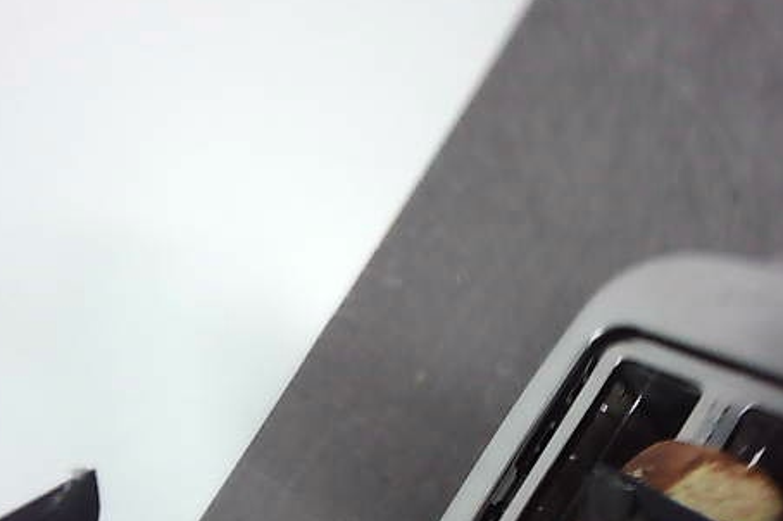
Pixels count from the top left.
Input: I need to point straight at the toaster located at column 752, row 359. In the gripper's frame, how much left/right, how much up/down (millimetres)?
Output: It's 150 mm right and 38 mm down.
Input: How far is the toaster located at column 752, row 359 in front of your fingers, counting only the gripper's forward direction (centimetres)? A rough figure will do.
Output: Around 15 cm forward.
